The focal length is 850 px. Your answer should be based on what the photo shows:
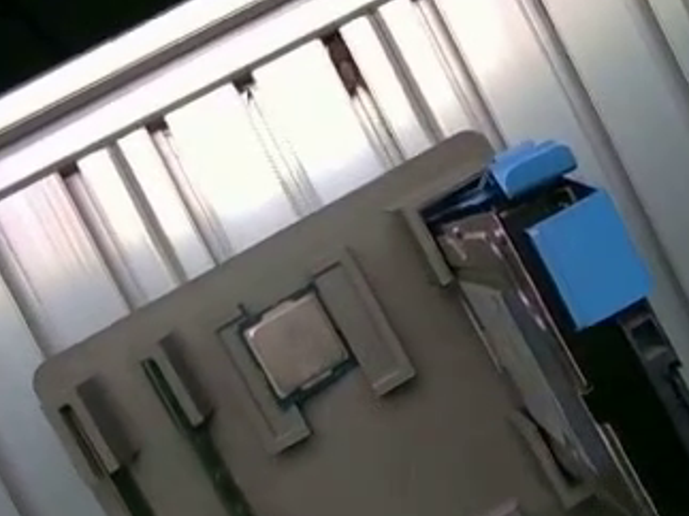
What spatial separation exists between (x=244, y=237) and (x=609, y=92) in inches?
6.41

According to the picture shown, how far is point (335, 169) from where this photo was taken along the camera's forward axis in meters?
0.348

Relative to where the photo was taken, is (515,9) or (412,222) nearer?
(412,222)

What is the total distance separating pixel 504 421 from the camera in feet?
1.112

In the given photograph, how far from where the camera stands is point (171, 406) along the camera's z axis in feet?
1.037

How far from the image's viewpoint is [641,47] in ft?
1.136

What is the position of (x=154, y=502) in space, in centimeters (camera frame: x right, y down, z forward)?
(-7.7, 9.9, 34.3)

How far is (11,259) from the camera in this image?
353mm

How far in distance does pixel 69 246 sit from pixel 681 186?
0.836ft

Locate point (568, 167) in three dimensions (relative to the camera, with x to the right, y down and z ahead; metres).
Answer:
(0.049, -0.020, 0.181)

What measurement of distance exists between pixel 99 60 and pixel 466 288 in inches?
6.90

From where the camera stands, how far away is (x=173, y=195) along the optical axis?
350 mm

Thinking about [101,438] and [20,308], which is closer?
[101,438]

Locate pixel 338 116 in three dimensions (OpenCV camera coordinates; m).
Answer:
(-0.002, -0.058, 0.348)

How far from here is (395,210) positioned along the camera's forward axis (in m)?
0.329

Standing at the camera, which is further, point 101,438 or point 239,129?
point 239,129

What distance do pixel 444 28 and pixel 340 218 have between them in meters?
0.090

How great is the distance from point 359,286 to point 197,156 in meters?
0.086

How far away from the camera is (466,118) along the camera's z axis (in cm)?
34.7

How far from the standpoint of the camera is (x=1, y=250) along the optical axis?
35.3 centimetres

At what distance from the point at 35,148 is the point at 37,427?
0.115 metres
